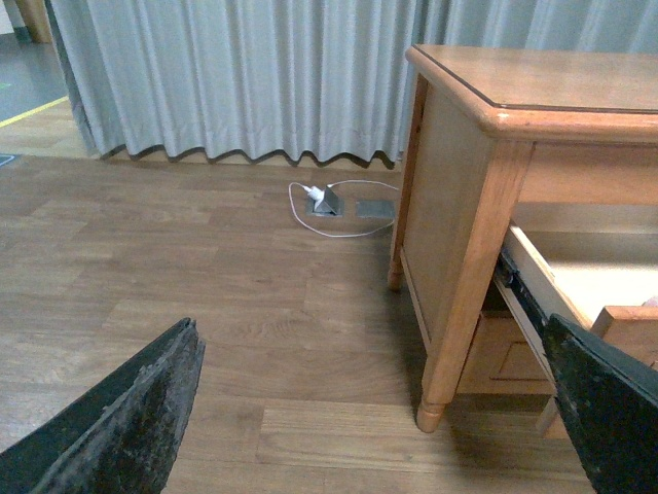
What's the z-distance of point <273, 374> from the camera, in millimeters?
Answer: 753
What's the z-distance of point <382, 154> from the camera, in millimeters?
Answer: 1558
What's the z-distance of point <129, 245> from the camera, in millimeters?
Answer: 1078
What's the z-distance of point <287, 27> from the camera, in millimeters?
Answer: 1284
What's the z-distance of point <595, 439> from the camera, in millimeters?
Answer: 81
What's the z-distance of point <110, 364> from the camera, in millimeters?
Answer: 763
